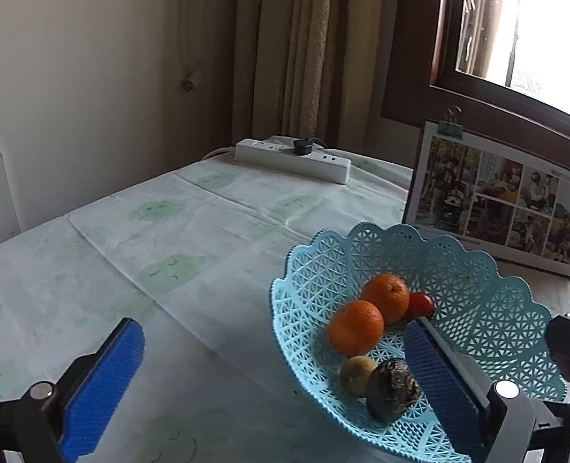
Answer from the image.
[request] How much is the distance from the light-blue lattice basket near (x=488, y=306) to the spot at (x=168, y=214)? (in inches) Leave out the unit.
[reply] 13
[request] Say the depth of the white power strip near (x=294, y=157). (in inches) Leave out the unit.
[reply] 20
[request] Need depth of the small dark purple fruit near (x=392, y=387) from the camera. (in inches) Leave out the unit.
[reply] 6
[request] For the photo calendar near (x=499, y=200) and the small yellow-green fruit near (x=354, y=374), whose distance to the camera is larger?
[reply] photo calendar
